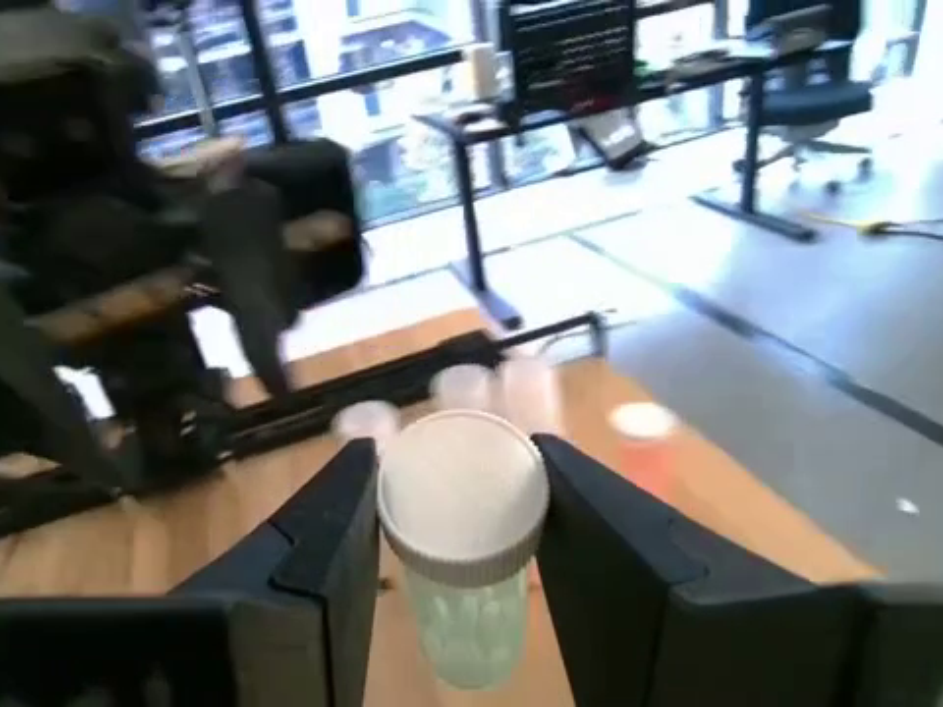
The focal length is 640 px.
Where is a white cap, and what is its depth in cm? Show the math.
Location: (460, 484)
Endpoints: (463, 411), (463, 586)
Span in pixels = 586 - 411 = 175 px
True span ≈ 2.6 cm
Distance from the camera = focal length · true span / span in pixels = 640 · 2.6 / 175 = 9.5 cm
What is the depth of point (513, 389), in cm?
35.6
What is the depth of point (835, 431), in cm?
172.5
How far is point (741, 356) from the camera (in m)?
2.093
